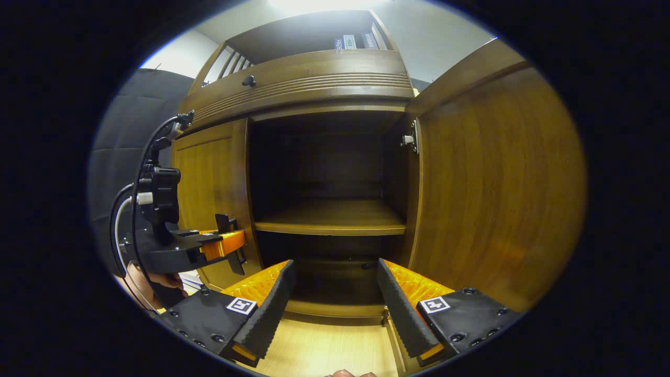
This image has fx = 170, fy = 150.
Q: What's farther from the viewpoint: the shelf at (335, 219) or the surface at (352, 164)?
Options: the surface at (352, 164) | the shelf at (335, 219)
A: the surface at (352, 164)
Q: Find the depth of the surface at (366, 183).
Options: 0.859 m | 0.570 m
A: 0.570 m
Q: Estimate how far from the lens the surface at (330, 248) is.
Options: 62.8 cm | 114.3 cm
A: 62.8 cm
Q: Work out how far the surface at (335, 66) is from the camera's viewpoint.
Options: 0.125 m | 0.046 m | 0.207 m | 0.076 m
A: 0.207 m
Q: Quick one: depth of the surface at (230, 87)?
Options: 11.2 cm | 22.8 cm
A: 22.8 cm
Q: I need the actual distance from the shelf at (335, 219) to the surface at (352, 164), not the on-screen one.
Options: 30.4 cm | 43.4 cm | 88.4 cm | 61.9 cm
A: 30.4 cm
